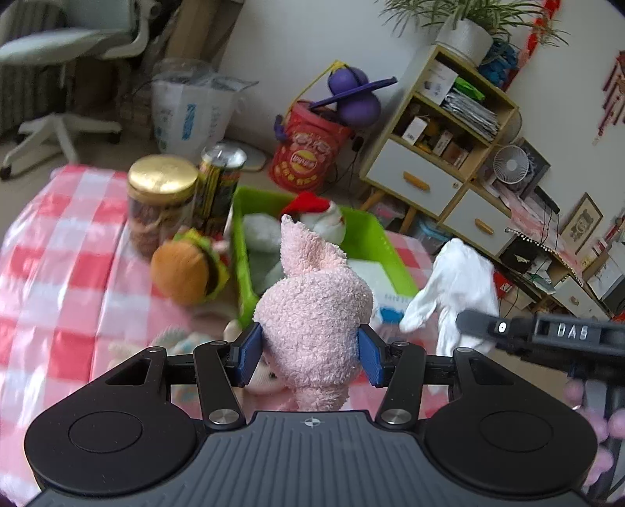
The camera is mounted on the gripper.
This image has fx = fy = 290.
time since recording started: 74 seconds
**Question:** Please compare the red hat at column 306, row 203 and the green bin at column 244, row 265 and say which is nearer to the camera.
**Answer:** green bin

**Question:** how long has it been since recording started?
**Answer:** 74 seconds

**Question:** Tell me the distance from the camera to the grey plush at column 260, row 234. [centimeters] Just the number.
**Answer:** 37.2

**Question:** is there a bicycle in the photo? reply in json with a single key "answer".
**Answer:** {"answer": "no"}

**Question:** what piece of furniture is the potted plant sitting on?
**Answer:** the wooden cabinet with white drawers

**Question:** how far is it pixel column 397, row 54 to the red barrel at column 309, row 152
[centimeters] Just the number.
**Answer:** 59.3

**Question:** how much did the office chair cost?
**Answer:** i can't tell its price from a photo.

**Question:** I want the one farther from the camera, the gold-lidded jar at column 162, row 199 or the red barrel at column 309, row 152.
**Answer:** red barrel

